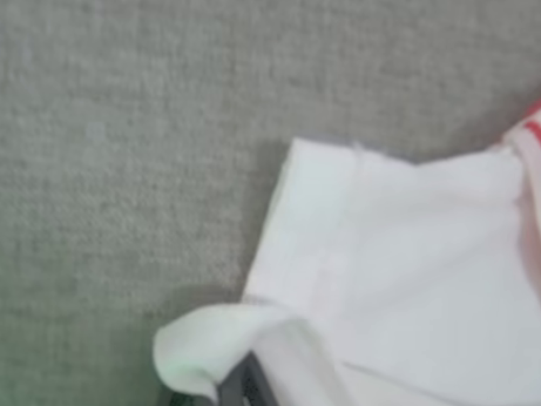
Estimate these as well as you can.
Question: Depth reading at the point at x=365, y=358, in millimeters? Reply in plain English.
Answer: Depth: 113 mm.

Question: What is the distance between the camera and the white sleeve at x=468, y=337, in millimeters? Reply in plain English.
Answer: Its depth is about 124 mm.

Question: Pick the farther one: the point at x=92, y=223 or the point at x=337, y=95. Reply in plain English.
Answer: That would be the point at x=337, y=95.

Question: Which has the larger distance to the camera, the point at x=19, y=74 or the point at x=466, y=100? Reply in plain English.
Answer: The point at x=466, y=100, it's more distant.

Question: Give the depth of the point at x=290, y=33 relative to the camera. Answer in millimeters. Reply in plain English.
Answer: About 133 mm from the camera.

Question: What is the distance between the camera and the point at x=350, y=22, in millimeters? Reply in plain English.
Answer: It's about 140 mm away.

